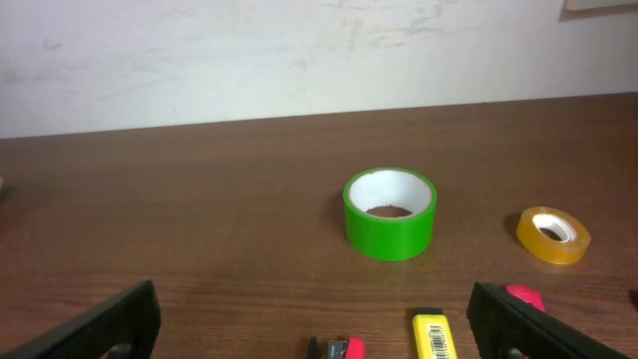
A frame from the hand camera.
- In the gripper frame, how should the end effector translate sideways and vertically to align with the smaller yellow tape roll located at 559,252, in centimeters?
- 21.2 centimeters to the right, 10.4 centimeters down
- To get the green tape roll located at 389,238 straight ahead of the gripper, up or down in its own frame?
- down
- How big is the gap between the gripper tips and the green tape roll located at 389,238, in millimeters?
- 211 millimeters
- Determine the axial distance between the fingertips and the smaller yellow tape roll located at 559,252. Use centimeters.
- 15.8 centimeters
